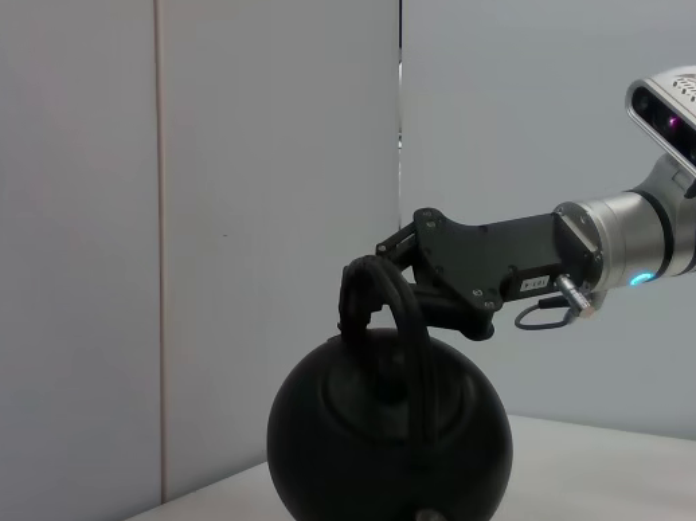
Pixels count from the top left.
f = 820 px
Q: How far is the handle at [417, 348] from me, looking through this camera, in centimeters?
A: 35.3 centimeters
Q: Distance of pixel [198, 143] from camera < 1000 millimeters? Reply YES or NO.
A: YES
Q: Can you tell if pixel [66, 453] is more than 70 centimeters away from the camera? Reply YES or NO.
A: NO
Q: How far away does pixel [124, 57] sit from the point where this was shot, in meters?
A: 0.594 meters
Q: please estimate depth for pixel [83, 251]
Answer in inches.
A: 22.5 inches
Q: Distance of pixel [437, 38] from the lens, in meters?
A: 0.919 meters
